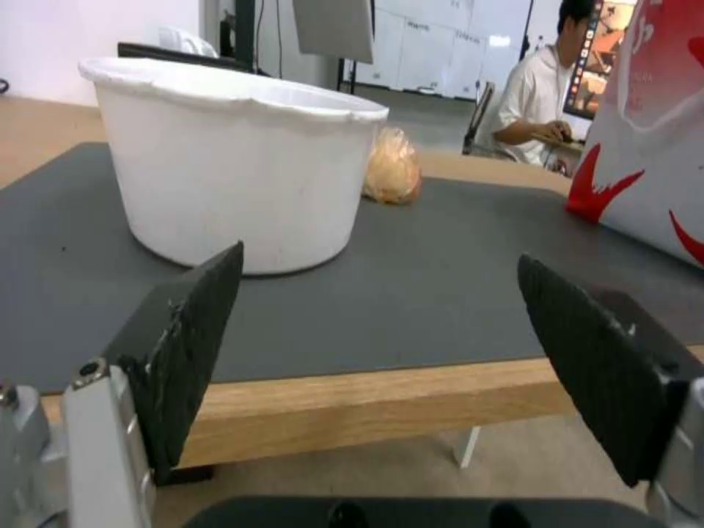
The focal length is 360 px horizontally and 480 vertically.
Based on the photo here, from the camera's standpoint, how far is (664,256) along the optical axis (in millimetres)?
523

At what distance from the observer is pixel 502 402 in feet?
0.799

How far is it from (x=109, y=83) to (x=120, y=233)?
112mm

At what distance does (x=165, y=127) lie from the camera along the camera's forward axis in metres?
0.226

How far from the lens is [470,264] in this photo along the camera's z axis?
38.0 cm

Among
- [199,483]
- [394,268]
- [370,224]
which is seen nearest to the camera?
[394,268]

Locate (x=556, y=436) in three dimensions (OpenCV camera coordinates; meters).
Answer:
(0.807, 0.497, 1.383)

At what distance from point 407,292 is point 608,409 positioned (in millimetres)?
222

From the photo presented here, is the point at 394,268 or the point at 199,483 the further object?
the point at 199,483

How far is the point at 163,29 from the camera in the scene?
0.660 meters

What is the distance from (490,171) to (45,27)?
0.911 meters

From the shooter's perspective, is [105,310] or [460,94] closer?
[105,310]

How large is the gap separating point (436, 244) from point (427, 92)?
113.09 inches

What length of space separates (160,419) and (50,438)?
2.1cm

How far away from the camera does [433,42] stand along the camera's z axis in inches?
114.96

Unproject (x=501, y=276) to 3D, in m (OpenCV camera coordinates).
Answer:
(0.156, 0.007, 0.369)

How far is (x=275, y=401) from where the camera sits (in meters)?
0.201

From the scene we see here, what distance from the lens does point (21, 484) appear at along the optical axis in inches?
2.72

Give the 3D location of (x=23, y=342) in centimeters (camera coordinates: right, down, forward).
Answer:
(-17.9, 3.1, 19.3)

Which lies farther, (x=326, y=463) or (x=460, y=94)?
(x=460, y=94)

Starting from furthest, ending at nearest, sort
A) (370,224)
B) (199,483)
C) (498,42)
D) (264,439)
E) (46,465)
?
(498,42)
(199,483)
(370,224)
(264,439)
(46,465)

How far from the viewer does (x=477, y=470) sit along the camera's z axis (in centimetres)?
120.4

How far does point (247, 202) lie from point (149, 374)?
188 millimetres
